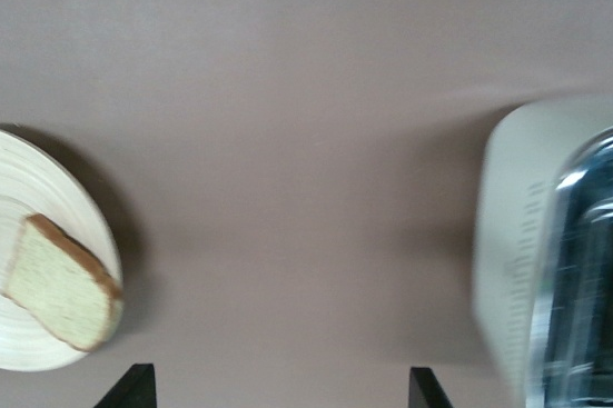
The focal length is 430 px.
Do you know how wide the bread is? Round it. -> 15 centimeters
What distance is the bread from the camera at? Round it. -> 47 centimeters
